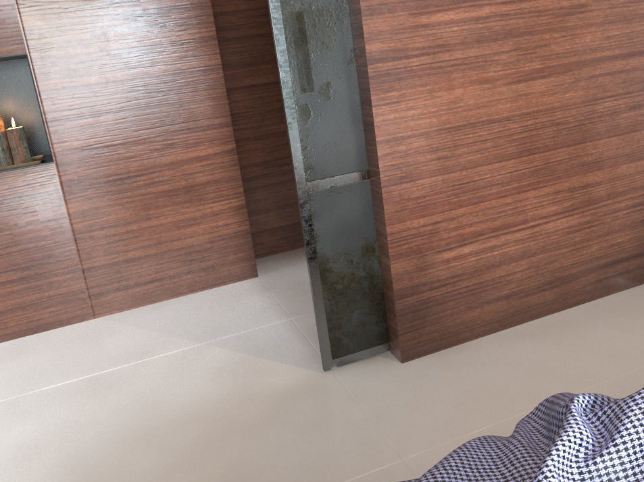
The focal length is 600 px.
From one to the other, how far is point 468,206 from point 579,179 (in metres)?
0.50

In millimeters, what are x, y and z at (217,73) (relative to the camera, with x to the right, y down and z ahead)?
(-517, -830, 2916)

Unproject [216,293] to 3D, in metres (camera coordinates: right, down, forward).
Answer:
(-0.54, 0.27, 3.11)

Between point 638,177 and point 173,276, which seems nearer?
point 638,177

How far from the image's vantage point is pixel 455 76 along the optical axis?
200cm

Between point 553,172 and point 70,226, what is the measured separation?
7.15 ft

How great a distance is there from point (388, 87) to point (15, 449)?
5.65 feet

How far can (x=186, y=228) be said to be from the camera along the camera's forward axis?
10.1 ft

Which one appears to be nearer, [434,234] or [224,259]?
[434,234]

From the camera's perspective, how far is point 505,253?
2.25 m

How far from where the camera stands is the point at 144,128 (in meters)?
2.87

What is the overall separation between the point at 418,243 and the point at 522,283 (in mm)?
505

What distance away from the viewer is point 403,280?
213cm

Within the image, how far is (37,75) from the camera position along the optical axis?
8.71ft

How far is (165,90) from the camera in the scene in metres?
2.85

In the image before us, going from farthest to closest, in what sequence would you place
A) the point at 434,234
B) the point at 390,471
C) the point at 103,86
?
the point at 103,86
the point at 434,234
the point at 390,471

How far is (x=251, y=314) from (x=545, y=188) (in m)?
1.41

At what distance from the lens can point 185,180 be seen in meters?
3.00

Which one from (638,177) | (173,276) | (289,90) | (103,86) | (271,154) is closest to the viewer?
(289,90)

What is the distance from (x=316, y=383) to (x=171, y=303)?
1.19 meters

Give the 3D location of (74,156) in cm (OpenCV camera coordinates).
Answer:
(-116, -40, 280)

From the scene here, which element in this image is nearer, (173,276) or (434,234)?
(434,234)

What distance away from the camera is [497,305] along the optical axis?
2303mm
